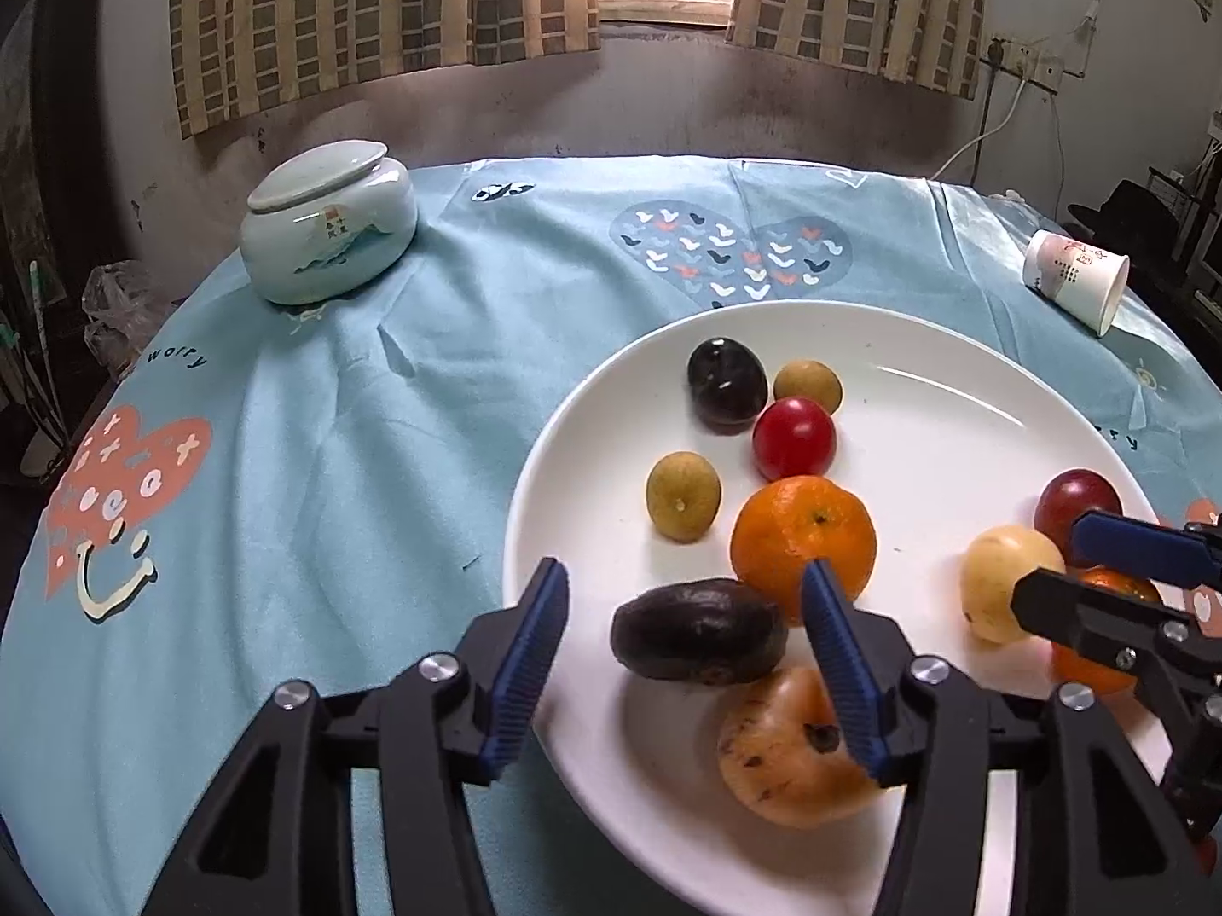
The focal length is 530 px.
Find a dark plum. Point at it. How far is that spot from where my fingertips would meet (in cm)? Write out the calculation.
Where the fingertips would meet: at (680, 568), depth ≈ 13.1 cm
Dark plum: at (726, 385), depth ≈ 19.9 cm
Ahead = object depth − fingertip depth = 19.9 − 13.1 = 6.8 cm
Right of the fingertips ≈ 1.7 cm
Down from the fingertips ≈ -5.3 cm
Distance = √(ahead² + right² + down²) = √(6.8² + 1.7² + (-5.3)²) = 8.8 cm
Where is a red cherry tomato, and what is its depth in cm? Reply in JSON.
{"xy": [794, 438], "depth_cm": 17.7}
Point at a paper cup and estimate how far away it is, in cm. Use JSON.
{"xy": [1077, 281], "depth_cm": 30.6}
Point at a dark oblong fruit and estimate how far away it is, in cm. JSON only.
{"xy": [700, 630], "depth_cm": 11.6}
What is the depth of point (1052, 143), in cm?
83.1
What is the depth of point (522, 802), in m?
0.114
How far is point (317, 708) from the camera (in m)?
0.060
